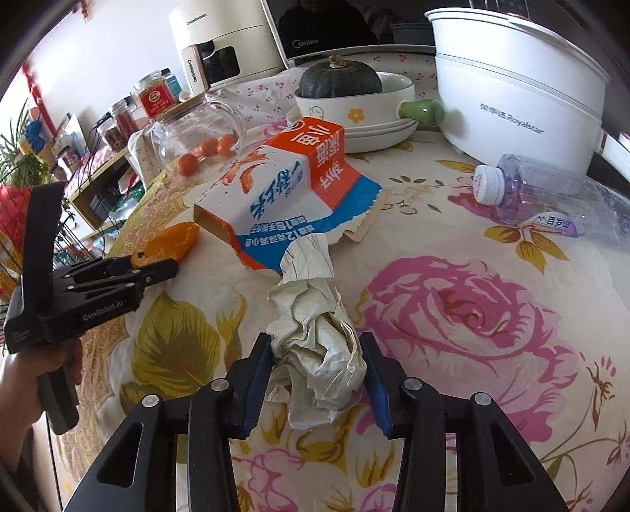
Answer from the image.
Pixel column 173, row 117 lies at roughly 0.24 m from the camera.
Pixel column 363, row 357 has a depth from the camera of 0.10 m.
The image puts pixel column 259, row 349 at a depth of 0.10 m.
Pixel column 497, row 203 appears at a camera distance of 0.14 m.
Looking through the camera, pixel column 490, row 160 is about 0.18 m away.
The distance between the camera and pixel column 427, row 173 comes out to 0.21 m.
